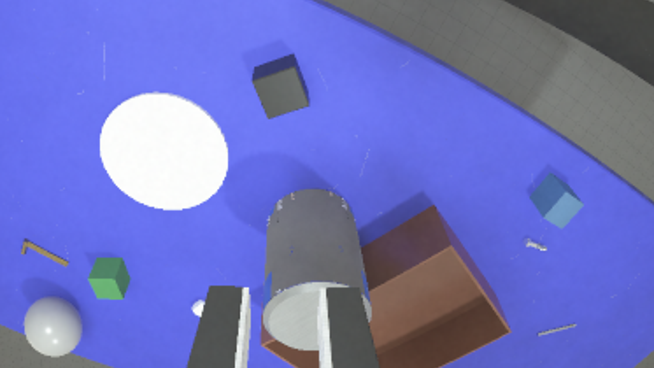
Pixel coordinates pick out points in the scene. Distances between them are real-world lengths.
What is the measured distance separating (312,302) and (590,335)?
0.49m

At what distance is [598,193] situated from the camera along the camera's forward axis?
0.39 metres

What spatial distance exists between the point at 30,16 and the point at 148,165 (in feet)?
0.49

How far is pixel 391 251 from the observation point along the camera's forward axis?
0.37 m

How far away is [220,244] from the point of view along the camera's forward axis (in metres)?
0.39

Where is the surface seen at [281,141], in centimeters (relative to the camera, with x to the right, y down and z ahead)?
(-3.4, -3.2, 33.2)

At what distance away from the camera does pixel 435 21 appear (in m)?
1.03

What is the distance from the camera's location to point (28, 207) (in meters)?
0.35

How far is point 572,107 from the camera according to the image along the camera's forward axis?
119.0 cm

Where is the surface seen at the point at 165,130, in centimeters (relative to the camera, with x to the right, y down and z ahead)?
(-12.0, -4.0, 31.4)

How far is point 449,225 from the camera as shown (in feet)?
1.29

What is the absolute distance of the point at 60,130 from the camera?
1.010 feet
